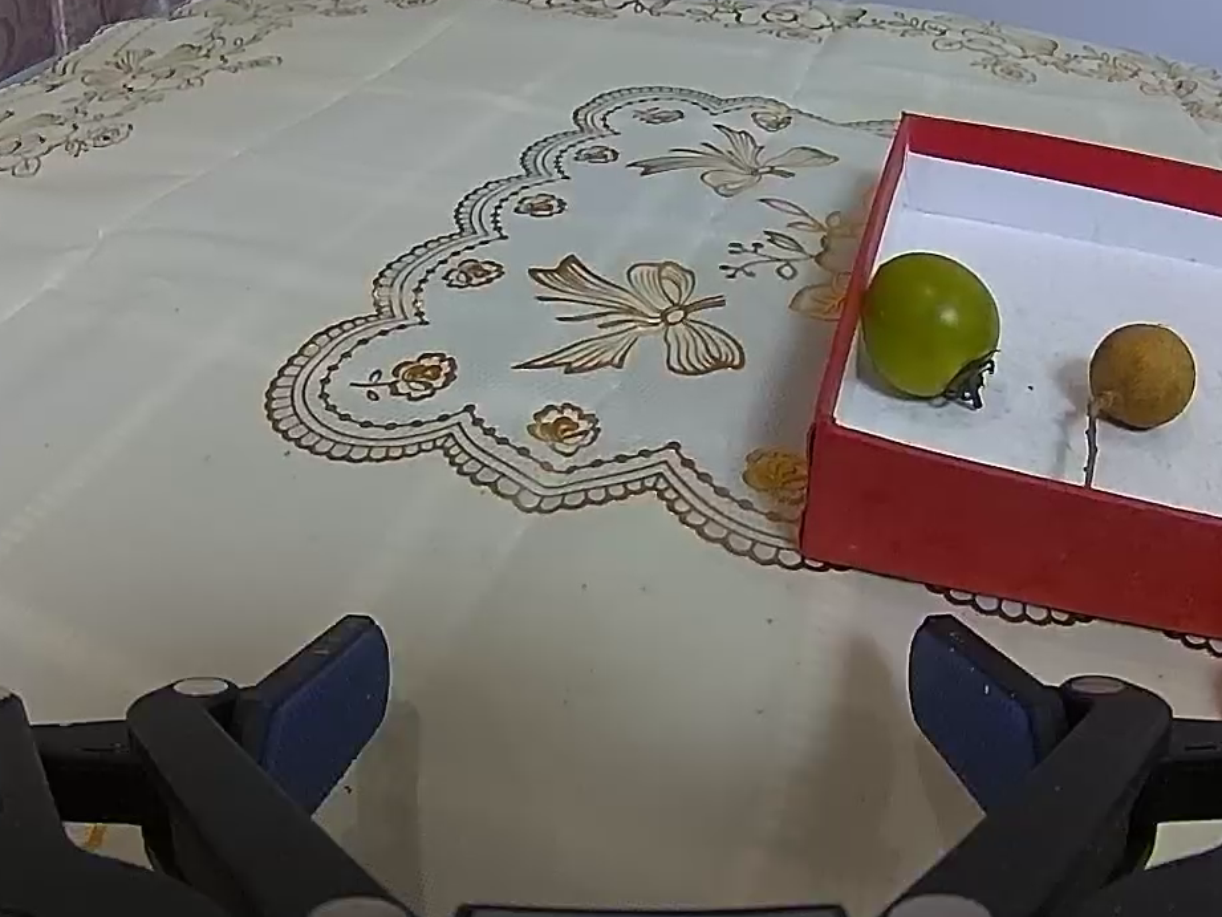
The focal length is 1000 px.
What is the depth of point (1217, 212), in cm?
30.3
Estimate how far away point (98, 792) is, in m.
0.08
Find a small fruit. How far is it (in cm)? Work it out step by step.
Position in the image: (928, 321)
Edges: (917, 395), (942, 254)
Size in pixels = sqrt((942 - 917)^2 + (395 - 254)^2) = 143 px
Physical size ≈ 3.5 cm
Depth = focal length * physical size / size in pixels = 1000 * 3.5 / 143 = 24.5 cm
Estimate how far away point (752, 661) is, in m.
0.18
